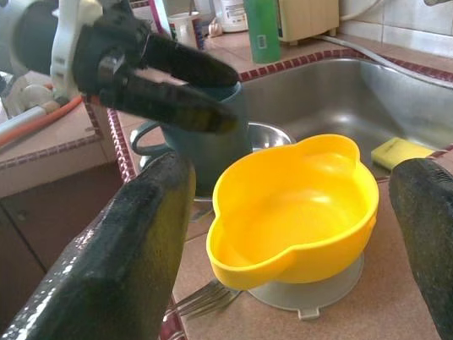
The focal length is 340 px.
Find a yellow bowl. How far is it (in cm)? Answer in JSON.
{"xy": [295, 216], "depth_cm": 26.3}
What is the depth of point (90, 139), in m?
0.752
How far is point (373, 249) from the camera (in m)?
0.259
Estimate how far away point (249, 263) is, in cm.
20.9
